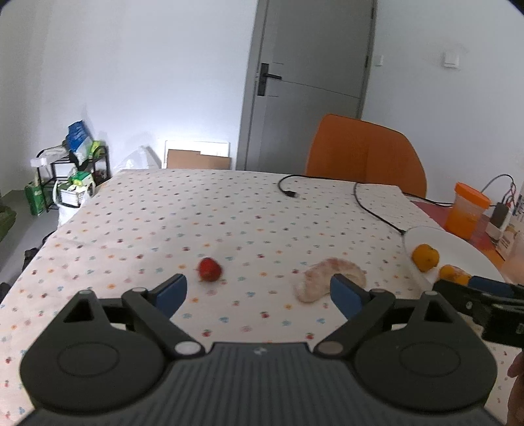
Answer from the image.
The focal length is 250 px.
I need the width of the small red fruit located at <210, 271>. Report lengths in centimeters. Reply in plain English.
The width of the small red fruit located at <210, 271> is 2.4 cm.
What's the camera's distance to the round yellow fruit located at <424, 256>? Report lengths in centimeters. Reply in plain English.
The scene depth at the round yellow fruit located at <424, 256> is 27.0 cm.
